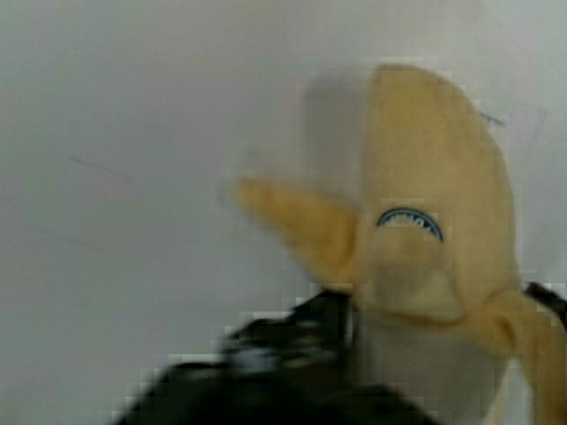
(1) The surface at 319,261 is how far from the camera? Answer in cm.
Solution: approximately 16.2 cm
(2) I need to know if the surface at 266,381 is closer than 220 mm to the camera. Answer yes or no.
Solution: yes
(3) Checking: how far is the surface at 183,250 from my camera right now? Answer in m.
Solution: approximately 0.178 m
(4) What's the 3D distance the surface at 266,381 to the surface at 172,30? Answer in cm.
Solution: approximately 12.3 cm
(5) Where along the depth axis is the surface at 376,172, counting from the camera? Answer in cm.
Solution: approximately 15.2 cm
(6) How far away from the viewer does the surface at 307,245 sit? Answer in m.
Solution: approximately 0.164 m
